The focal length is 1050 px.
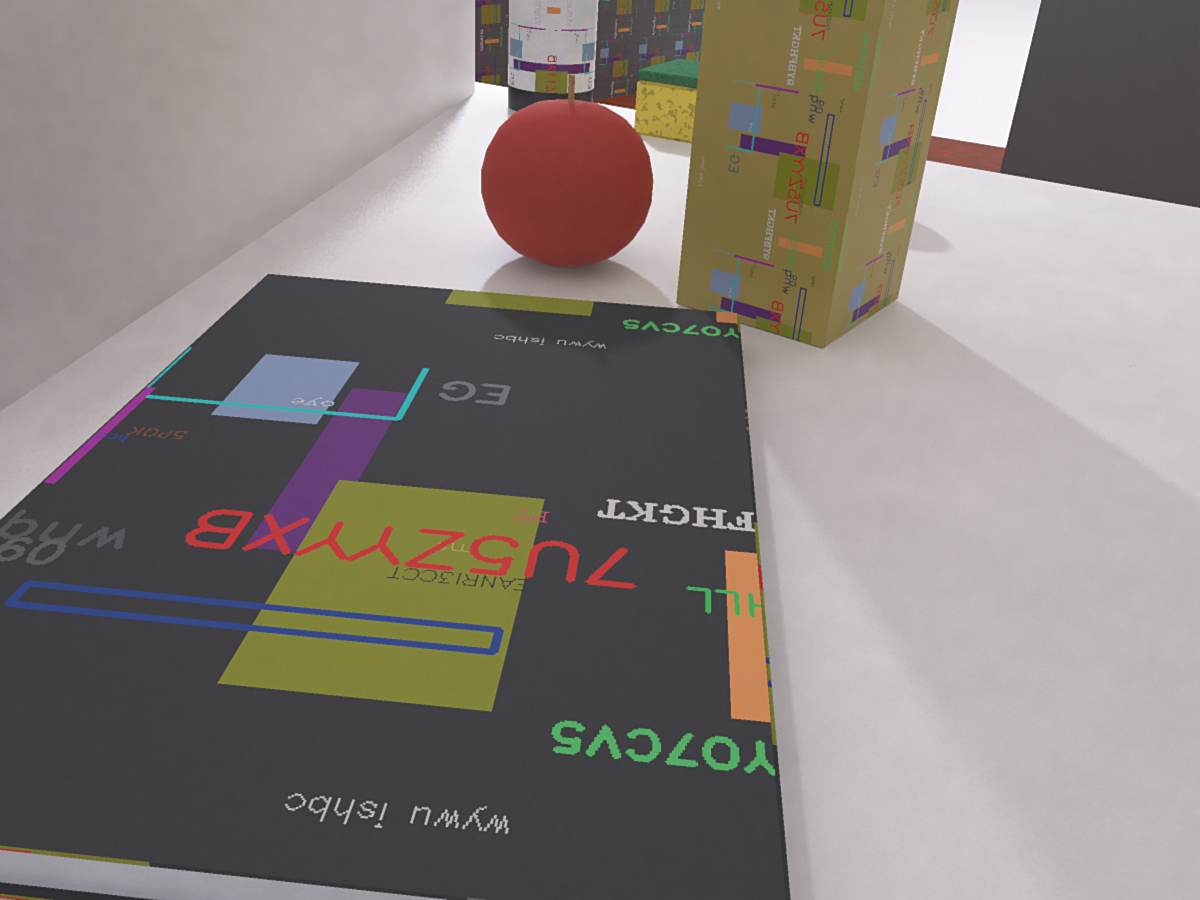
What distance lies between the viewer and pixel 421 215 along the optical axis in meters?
0.486

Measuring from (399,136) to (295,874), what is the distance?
518 millimetres

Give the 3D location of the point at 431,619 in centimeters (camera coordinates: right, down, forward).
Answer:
(-3.4, 3.4, 20.9)

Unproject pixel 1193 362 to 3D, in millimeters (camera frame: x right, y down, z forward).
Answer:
(217, -32, 382)

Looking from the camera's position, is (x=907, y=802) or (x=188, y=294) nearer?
(x=907, y=802)

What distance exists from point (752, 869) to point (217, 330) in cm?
24.2

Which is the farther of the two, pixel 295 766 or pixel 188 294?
pixel 188 294

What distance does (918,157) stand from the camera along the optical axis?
38.7 cm

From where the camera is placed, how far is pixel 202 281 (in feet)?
1.301

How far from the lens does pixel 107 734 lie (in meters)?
0.177

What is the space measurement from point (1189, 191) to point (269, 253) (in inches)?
67.48

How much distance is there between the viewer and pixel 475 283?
0.412 m

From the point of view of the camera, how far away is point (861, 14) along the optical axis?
0.322m

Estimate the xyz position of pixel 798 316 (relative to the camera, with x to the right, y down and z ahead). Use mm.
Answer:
(71, -48, 374)

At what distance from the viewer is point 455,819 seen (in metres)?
0.166

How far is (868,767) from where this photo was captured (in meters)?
0.197

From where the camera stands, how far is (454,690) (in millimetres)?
191

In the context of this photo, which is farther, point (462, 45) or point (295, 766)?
point (462, 45)

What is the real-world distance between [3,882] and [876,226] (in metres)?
0.321

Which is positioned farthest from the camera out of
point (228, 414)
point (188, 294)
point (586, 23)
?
point (586, 23)

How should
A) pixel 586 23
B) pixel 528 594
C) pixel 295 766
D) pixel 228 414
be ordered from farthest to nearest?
pixel 586 23
pixel 228 414
pixel 528 594
pixel 295 766

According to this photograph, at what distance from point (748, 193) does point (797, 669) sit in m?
0.201

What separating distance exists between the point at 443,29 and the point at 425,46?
39mm
